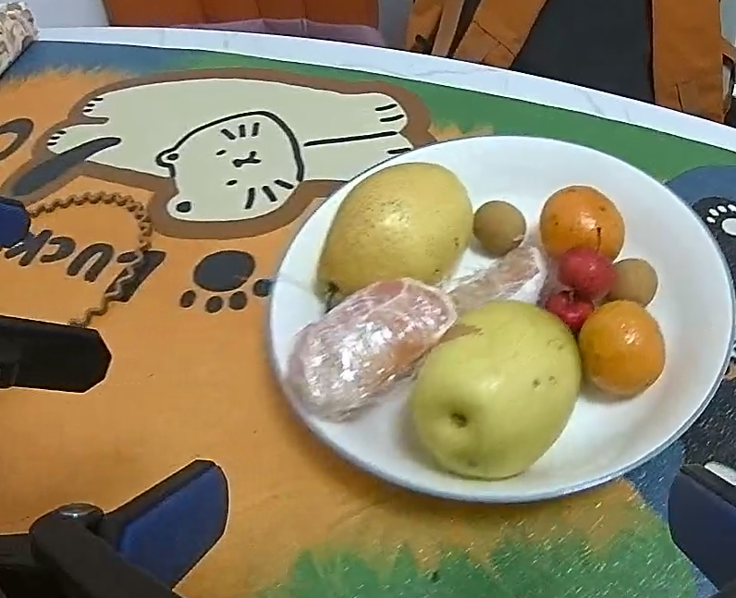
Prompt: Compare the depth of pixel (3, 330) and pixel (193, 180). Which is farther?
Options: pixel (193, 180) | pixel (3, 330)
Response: pixel (193, 180)

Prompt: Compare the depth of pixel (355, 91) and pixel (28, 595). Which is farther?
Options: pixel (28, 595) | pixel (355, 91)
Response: pixel (355, 91)

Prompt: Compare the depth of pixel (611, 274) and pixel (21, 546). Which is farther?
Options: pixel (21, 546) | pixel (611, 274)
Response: pixel (611, 274)

